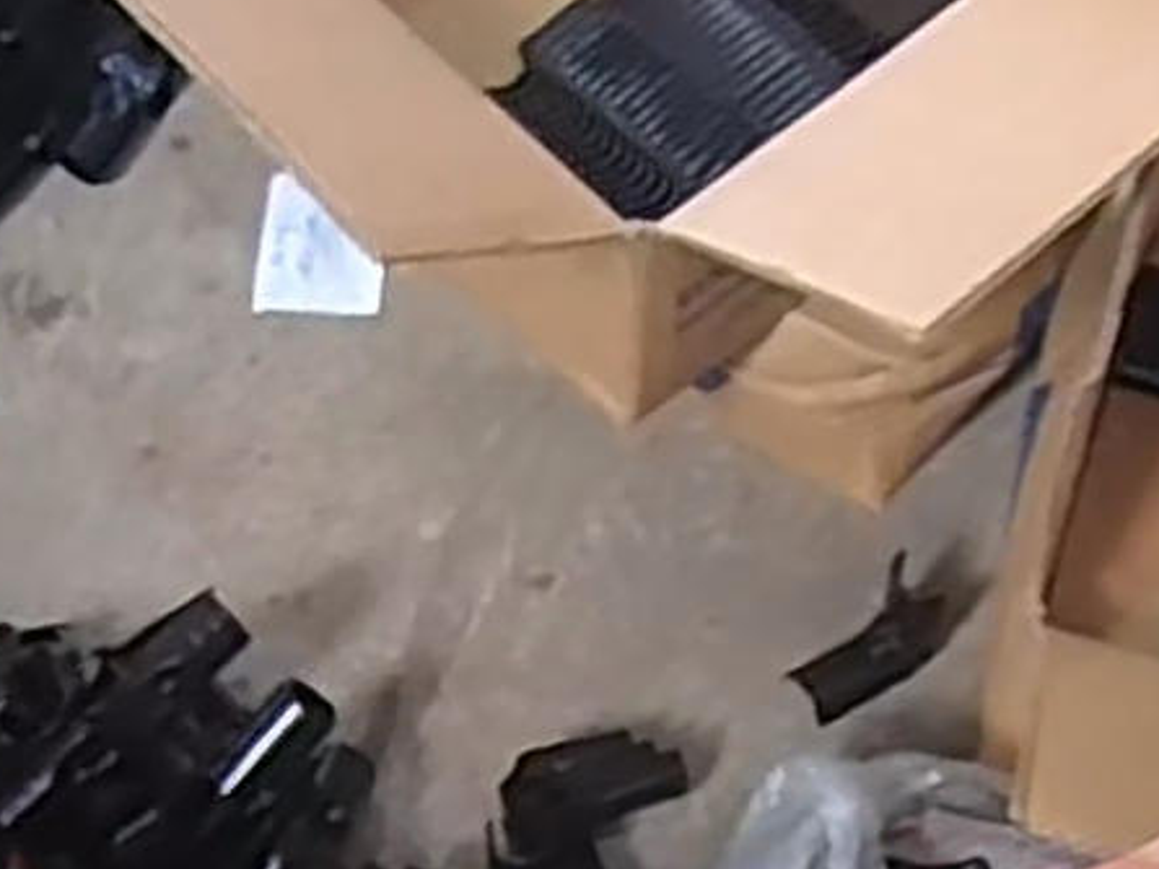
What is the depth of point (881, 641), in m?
0.899
